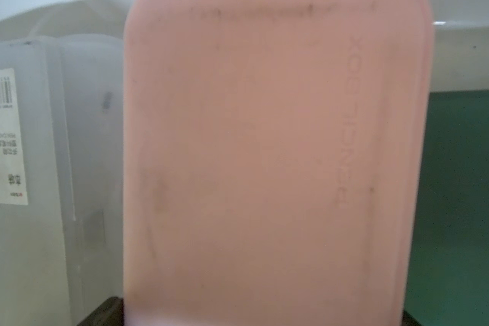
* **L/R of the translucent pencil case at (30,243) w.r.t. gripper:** left
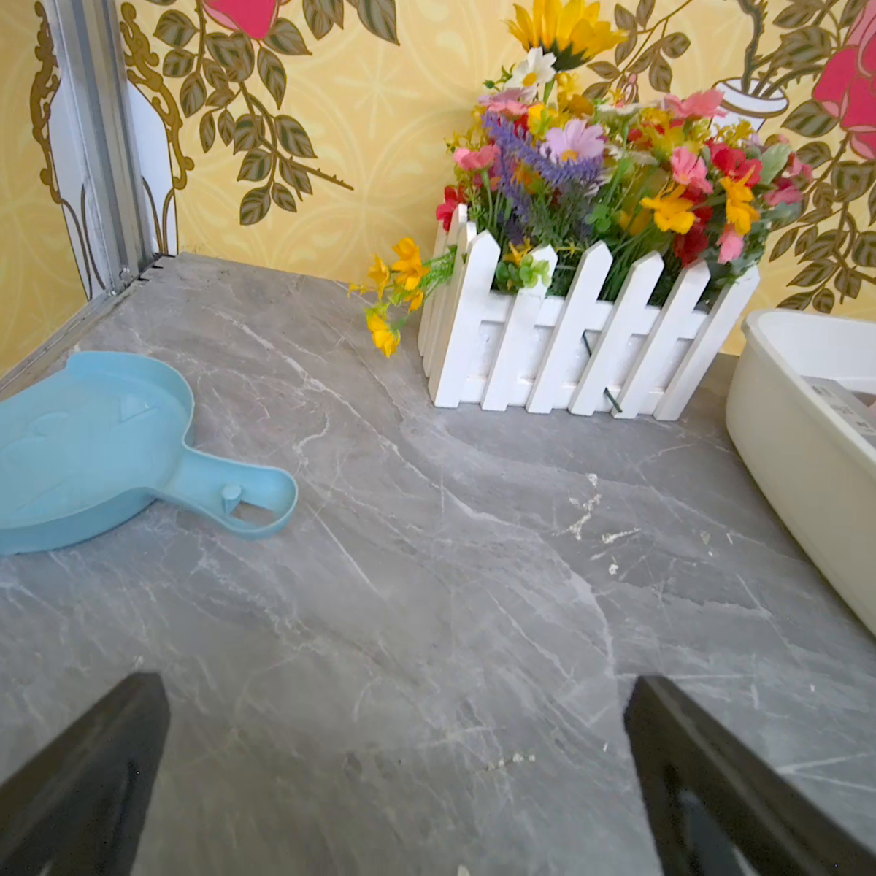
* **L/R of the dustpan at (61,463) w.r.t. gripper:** left
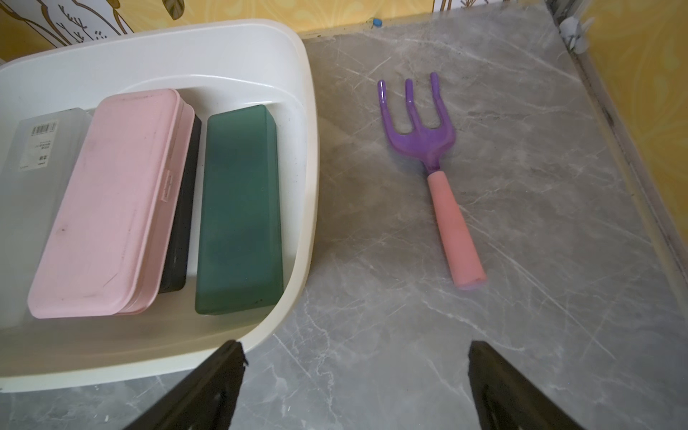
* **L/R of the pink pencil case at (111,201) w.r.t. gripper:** left
